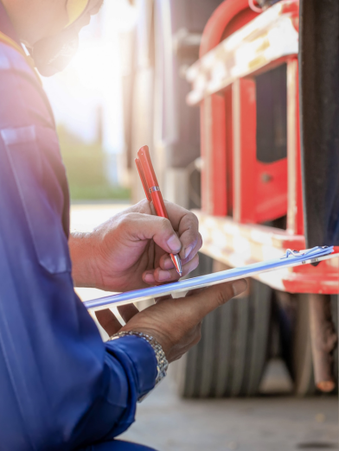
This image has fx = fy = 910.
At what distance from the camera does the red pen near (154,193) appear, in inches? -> 41.8 inches or so.
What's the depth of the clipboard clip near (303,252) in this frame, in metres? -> Somewhere near 1.051 metres.
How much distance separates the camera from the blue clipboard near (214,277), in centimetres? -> Approximately 97.3 centimetres.
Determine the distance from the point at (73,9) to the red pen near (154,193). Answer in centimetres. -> About 23.0 centimetres.
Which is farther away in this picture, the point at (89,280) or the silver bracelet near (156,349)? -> The point at (89,280) sits farther back.
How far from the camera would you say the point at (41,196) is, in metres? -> It's 0.843 metres away.
